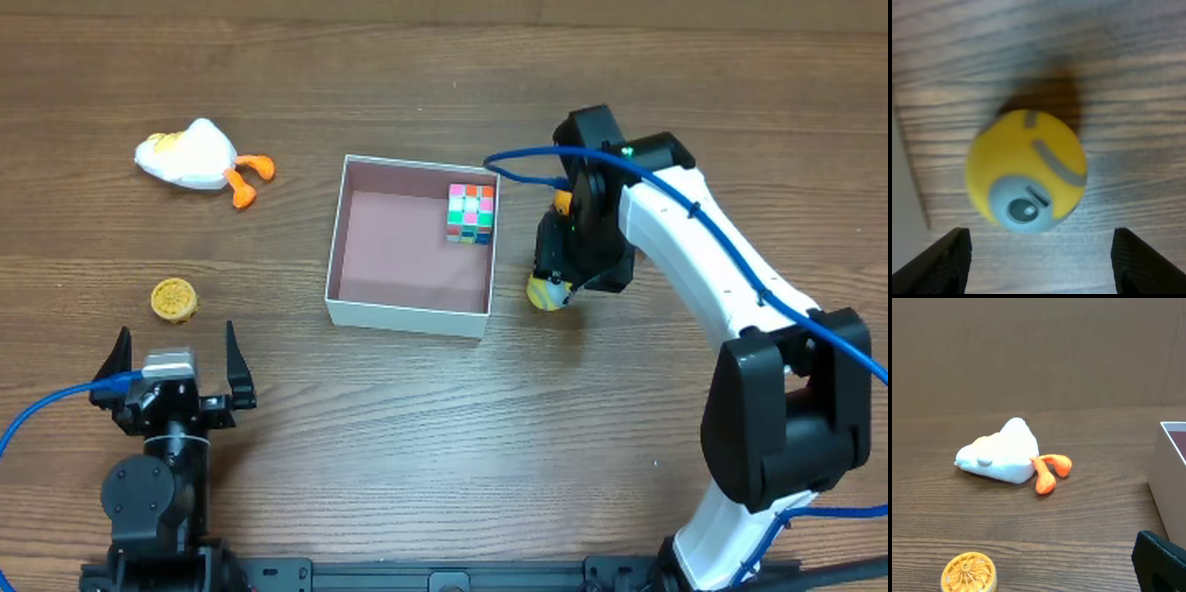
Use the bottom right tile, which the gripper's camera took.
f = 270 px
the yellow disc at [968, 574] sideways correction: left by 3.5 cm
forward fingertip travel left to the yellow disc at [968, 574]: 9.5 cm
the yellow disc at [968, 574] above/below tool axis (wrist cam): down by 14.1 cm
